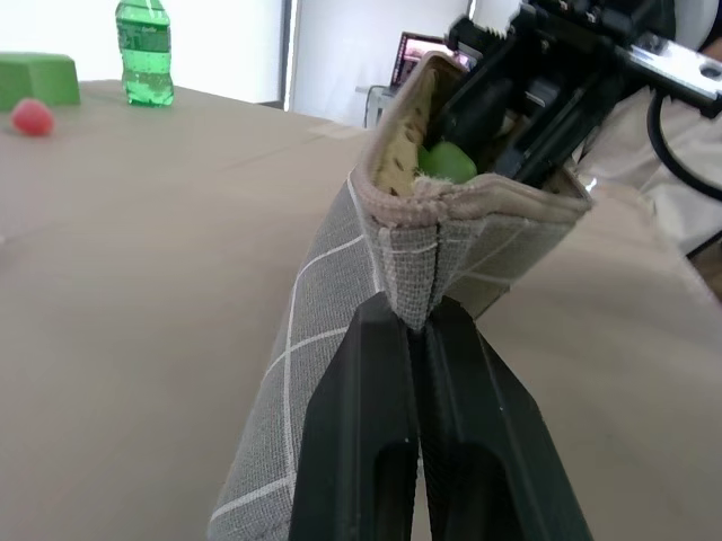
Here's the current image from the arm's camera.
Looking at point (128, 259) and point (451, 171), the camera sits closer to point (451, 171).
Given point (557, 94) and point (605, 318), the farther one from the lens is point (605, 318).
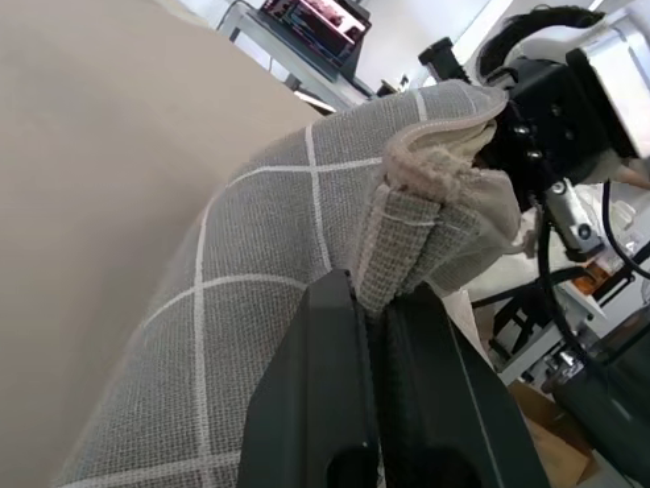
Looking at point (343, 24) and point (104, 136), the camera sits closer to point (104, 136).
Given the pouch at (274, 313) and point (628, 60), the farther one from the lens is point (628, 60).
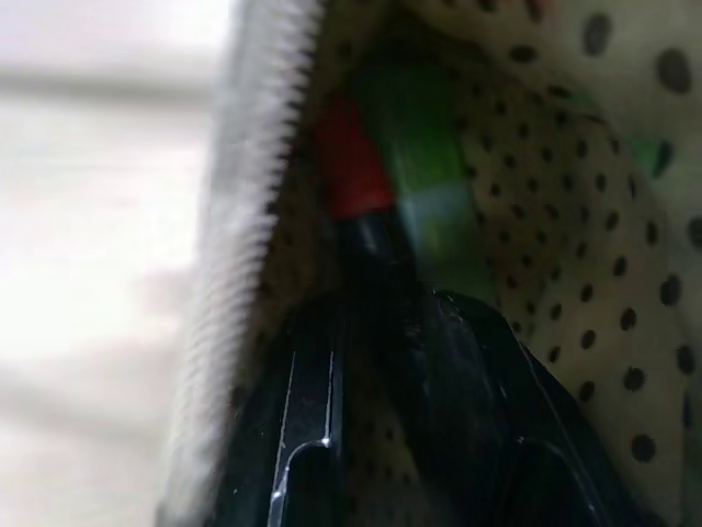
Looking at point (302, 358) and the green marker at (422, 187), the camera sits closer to point (302, 358).
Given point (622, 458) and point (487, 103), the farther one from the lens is point (487, 103).
